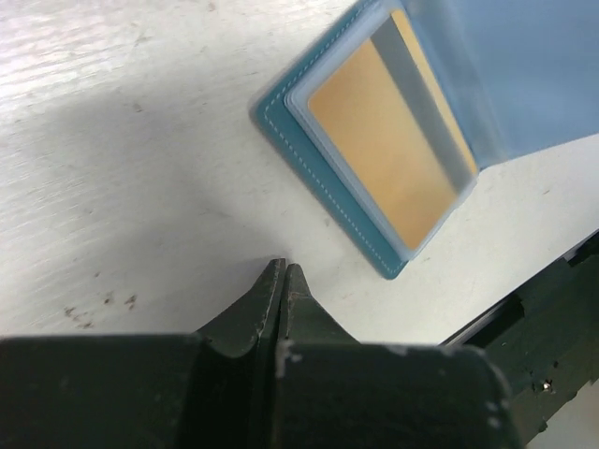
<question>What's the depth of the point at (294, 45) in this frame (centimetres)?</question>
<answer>roughly 13.1 cm</answer>
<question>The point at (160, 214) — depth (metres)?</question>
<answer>roughly 0.126 m</answer>
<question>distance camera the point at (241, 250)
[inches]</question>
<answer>roughly 5.6 in</answer>
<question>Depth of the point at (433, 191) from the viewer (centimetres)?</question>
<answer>roughly 16.6 cm</answer>
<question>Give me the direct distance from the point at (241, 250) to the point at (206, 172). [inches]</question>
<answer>roughly 1.3 in</answer>
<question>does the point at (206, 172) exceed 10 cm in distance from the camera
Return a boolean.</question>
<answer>true</answer>
